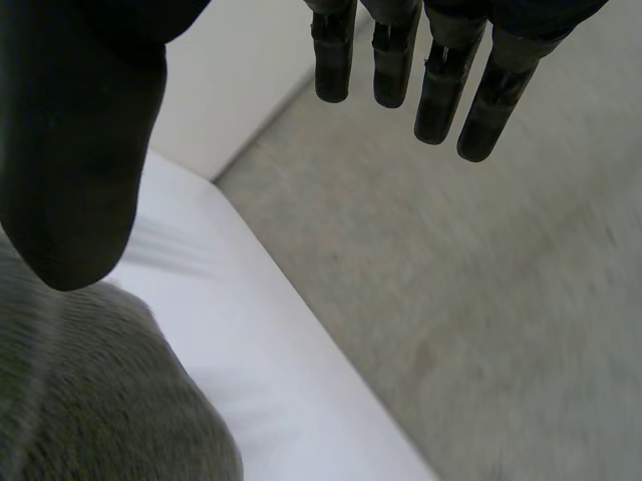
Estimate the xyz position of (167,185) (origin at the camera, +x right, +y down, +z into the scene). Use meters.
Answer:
(-0.254, -0.087, 0.667)

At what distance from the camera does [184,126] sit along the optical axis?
780 mm

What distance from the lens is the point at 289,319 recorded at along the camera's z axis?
0.62m

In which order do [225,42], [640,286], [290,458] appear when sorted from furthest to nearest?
[225,42] → [640,286] → [290,458]

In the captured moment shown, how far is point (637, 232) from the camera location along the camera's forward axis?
549mm

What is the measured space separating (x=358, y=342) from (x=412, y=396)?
0.12 m

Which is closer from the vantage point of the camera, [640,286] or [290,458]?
[290,458]

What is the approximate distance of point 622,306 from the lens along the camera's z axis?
0.54 metres

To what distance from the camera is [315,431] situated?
0.43 meters

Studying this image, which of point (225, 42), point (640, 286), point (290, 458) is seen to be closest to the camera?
point (290, 458)

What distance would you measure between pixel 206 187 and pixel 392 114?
415 millimetres

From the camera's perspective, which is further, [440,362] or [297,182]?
[297,182]

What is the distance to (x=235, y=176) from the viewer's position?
3.007 ft

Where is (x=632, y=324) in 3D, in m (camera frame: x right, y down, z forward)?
(0.424, 0.117, 0.526)

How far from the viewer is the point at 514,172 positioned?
2.110ft

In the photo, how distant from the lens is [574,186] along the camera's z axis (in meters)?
0.60

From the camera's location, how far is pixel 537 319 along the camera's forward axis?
22.73 inches

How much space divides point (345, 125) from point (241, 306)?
46.3 centimetres

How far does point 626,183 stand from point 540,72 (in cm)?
23.1

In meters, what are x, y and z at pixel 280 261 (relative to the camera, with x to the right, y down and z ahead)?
(-0.075, 0.048, 0.800)

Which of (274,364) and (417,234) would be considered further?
(417,234)

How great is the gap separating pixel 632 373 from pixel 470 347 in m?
0.20

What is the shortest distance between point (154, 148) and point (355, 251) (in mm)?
438
